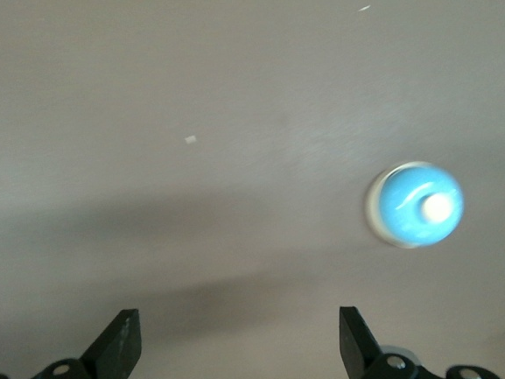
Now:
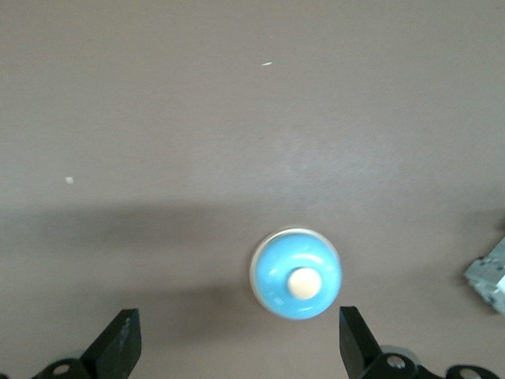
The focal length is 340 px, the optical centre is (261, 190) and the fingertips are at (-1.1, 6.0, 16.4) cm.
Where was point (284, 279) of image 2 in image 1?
[416, 208]
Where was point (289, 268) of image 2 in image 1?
[418, 197]
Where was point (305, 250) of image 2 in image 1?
[429, 180]
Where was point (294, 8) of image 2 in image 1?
out of view
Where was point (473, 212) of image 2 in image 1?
out of view
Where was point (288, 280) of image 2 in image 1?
[421, 207]
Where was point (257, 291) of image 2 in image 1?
[383, 224]
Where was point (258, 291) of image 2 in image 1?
[384, 224]
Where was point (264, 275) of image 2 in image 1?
[392, 208]
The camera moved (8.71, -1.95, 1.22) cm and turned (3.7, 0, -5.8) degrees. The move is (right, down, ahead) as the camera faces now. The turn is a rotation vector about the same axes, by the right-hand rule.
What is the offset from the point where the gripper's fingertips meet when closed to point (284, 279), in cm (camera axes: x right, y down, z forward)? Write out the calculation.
Match in image 1: (416, 208)
Lens distortion: small
Corrected for the turn = (416, 208) rotated by (-3.7, 0, 5.8) degrees = (413, 246)
Parallax in x = 413 − 284 = 129 px
Pixels from centre = 413 − 261 = 152 px
Depth = (focal length × move right − pixels from centre × move ahead) / parallax = (340 × 8.71 − 152 × 1.22) / 129 = (2961.4 − 185.44) / 129 = 2775.96 / 129 = 21.5 cm
Right of the camera = (x − centre x) × depth / focal length = (284 − 261) × 21.5 / 340 = 1.5 cm
Down from the camera = (y − centre y) × depth / focal length = (279 − 190) × 21.5 / 340 = 5.6 cm
Offset = (right, down, depth) − fingertips = (1.5, 5.6, 21.5) − (-1.1, 6.0, 16.4) = (2.6, -0.4, 5.1) cm
Between the fingers? no
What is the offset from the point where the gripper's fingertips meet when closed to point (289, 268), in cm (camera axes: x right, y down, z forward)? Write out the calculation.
Match in image 1: (418, 197)
Lens distortion: small
Corrected for the turn = (418, 197) rotated by (-3.7, 0, 5.8) degrees = (416, 235)
Parallax in x = 416 − 289 = 127 px
Pixels from centre = 416 − 261 = 155 px
Depth = (focal length × move right − pixels from centre × move ahead) / parallax = (340 × 8.71 − 155 × 1.22) / 127 = (2961.4 − 189.1) / 127 = 2772.3 / 127 = 21.8 cm
Right of the camera = (x − centre x) × depth / focal length = (289 − 261) × 21.8 / 340 = 1.8 cm
Down from the camera = (y − centre y) × depth / focal length = (268 − 190) × 21.8 / 340 = 5.0 cm
Offset = (right, down, depth) − fingertips = (1.8, 5.0, 21.8) − (-1.1, 6.0, 16.4) = (2.9, -1.0, 5.4) cm
Between the fingers? no
